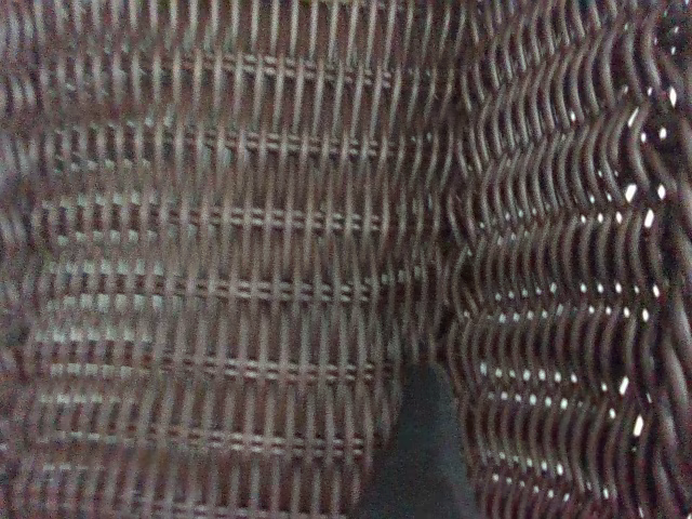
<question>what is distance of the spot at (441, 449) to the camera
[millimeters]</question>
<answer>Estimated at 95 mm.</answer>
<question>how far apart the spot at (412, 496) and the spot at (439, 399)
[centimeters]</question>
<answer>Approximately 3.3 cm.</answer>
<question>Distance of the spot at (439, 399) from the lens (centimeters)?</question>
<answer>Around 11.2 cm.</answer>
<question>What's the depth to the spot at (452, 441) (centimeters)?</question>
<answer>Roughly 9.8 cm.</answer>
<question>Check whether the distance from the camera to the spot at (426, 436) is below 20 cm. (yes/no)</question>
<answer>yes</answer>
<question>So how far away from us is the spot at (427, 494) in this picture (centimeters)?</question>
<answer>Roughly 8.1 cm.</answer>
